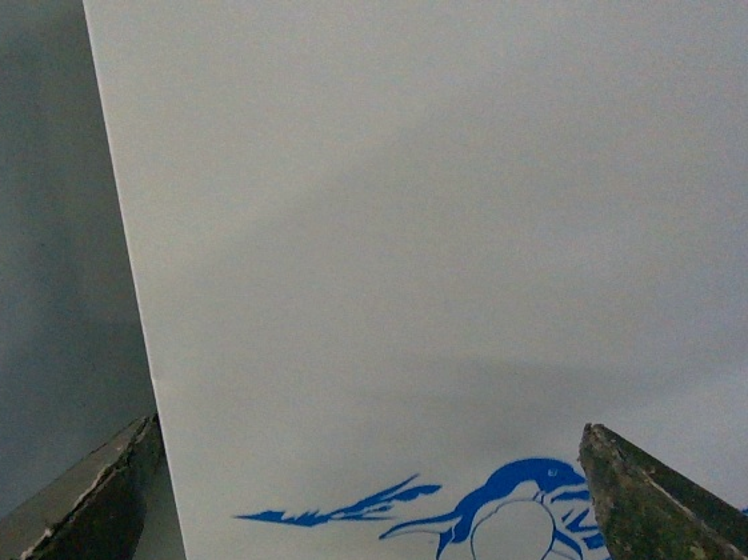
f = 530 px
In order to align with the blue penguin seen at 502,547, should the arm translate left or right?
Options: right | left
right
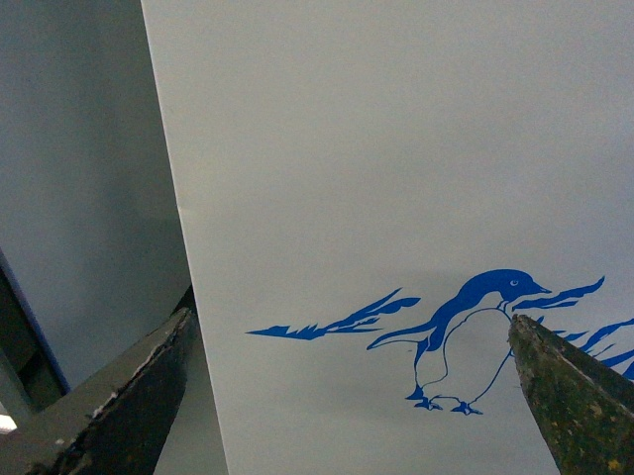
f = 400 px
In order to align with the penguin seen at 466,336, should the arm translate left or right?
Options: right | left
right
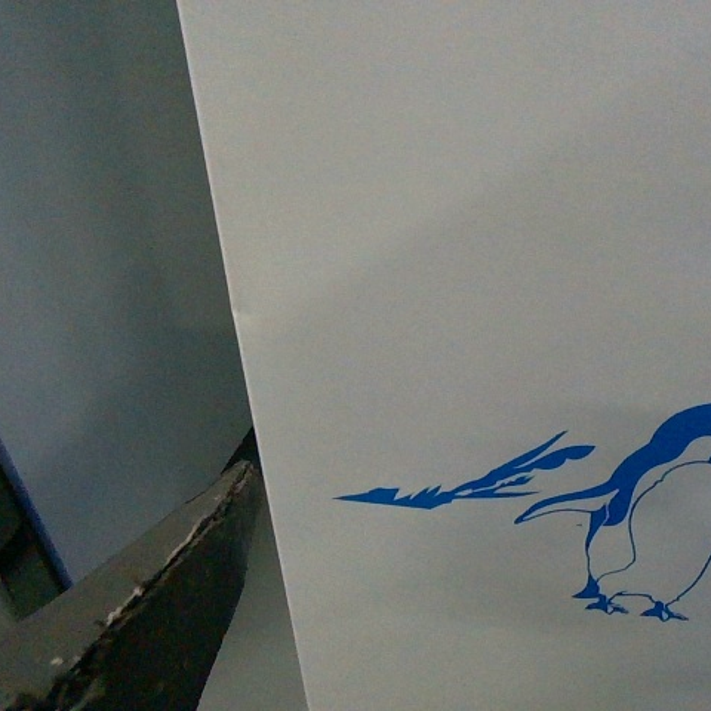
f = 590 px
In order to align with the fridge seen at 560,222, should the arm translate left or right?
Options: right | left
right
